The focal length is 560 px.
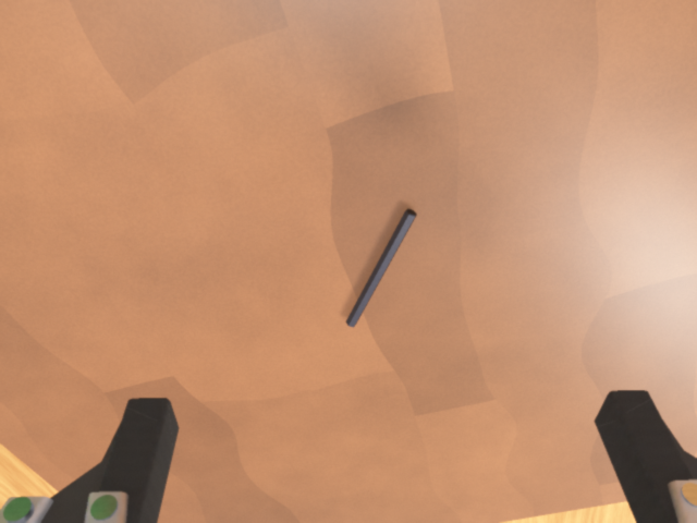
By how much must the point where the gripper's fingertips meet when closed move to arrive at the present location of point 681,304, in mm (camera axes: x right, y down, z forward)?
(100, -19, 60)

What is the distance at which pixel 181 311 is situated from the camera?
0.588 feet

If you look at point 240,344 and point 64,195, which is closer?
point 64,195

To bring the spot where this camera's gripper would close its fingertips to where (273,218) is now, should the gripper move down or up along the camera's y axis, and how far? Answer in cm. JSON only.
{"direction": "up", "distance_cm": 4.5}

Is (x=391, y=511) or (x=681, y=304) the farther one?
(x=391, y=511)

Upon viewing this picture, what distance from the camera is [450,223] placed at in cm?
16.1

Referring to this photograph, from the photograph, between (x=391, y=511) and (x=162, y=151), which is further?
(x=391, y=511)

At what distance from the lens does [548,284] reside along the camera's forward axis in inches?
6.97

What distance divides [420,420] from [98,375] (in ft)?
0.39

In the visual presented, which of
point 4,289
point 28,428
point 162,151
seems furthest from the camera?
point 28,428

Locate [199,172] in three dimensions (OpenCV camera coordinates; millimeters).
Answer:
(-39, -23, 148)

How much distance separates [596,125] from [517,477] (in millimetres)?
167

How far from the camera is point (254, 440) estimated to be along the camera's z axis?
0.737 feet

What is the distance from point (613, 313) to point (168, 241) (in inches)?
5.64

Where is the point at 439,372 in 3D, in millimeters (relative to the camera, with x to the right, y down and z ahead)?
(33, 40, 202)

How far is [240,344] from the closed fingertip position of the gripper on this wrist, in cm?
8.0

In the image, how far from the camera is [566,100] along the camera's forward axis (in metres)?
0.14

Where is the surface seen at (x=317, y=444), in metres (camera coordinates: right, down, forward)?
(-0.013, 0.074, 0.227)

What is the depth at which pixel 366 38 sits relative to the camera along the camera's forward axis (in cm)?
12.8

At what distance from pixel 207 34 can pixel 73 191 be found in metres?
0.06

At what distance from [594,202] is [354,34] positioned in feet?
0.27

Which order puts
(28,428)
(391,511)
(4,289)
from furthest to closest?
(391,511)
(28,428)
(4,289)

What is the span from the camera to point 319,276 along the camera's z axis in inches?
6.77

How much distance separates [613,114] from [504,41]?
0.117ft

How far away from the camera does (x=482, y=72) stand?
13.4cm

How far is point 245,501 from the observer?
0.833 ft

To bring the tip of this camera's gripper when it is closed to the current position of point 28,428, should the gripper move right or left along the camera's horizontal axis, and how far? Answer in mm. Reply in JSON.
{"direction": "left", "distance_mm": 131}
